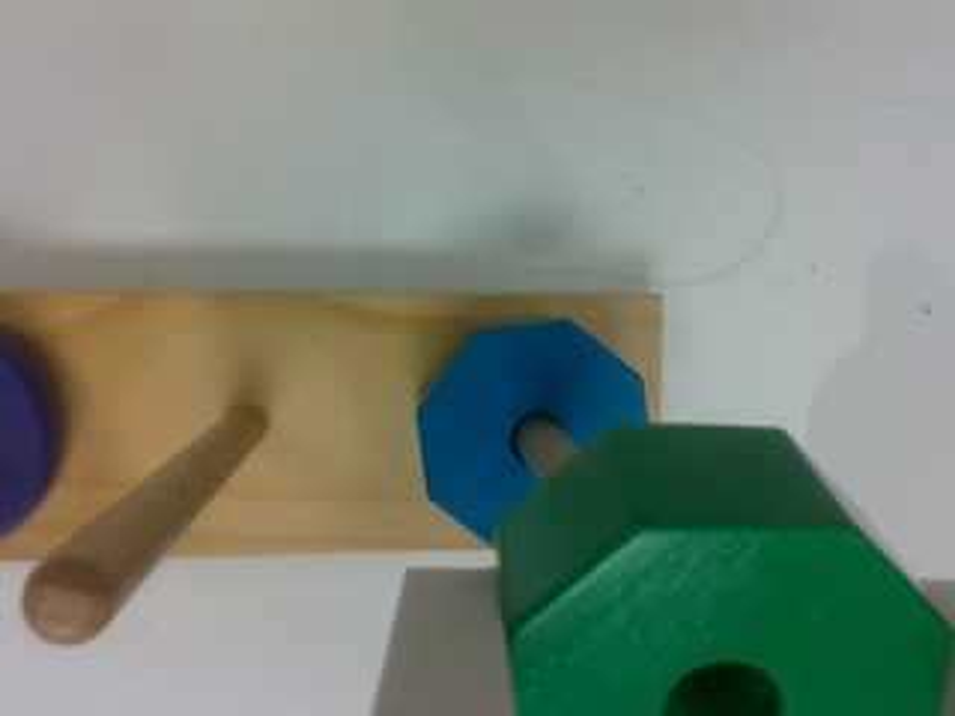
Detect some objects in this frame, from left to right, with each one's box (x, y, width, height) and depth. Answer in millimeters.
wooden peg board: [0, 295, 663, 266]; 297 mm
purple round block: [0, 328, 63, 209]; 276 mm
blue octagonal block: [418, 319, 230, 227]; 274 mm

